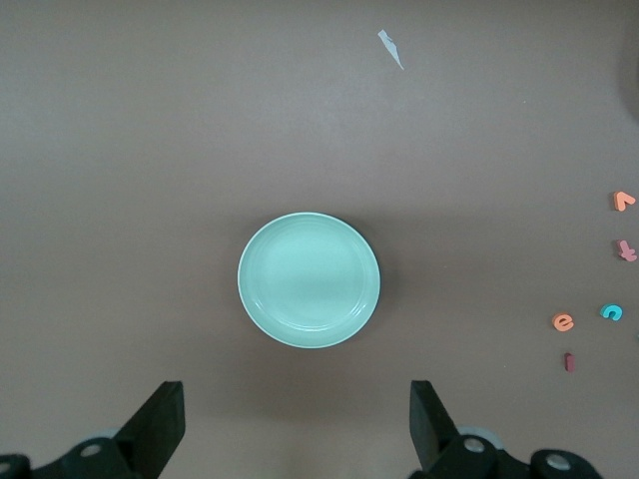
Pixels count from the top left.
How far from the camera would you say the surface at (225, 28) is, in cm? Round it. 49 centimetres
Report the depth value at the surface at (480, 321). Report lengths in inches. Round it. 22 inches
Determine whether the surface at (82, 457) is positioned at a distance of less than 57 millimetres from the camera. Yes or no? no
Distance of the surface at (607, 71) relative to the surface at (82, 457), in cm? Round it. 62 centimetres
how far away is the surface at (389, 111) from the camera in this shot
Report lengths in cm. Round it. 50 centimetres
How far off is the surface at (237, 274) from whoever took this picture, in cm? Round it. 56 centimetres
